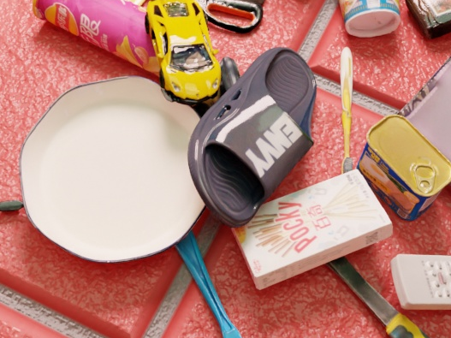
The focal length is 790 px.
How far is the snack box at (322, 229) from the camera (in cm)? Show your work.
Opposite edges: (241, 253), (377, 198)
Physical size across the view: about 15.7 cm
Apparent size = sqrt((377 - 241)^2 + (253 - 198)^2) = 147 px
Distance from the camera = focal length * physical size / apparent size = 790 * 15.7 / 147 = 84.4 cm
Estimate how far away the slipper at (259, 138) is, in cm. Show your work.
Opposite edges: (309, 67), (201, 196)
Physical size across the view: about 18.5 cm
Apparent size = sqrt((309 - 201)^2 + (196 - 67)^2) = 168 px
Distance from the camera = focal length * physical size / apparent size = 790 * 18.5 / 168 = 87.0 cm
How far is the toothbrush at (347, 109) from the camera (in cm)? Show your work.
Opposite edges: (346, 46), (347, 171)
Physical size across the view: about 15.3 cm
Apparent size = sqrt((347 - 346)^2 + (171 - 46)^2) = 125 px
Distance from the camera = focal length * physical size / apparent size = 790 * 15.3 / 125 = 96.7 cm
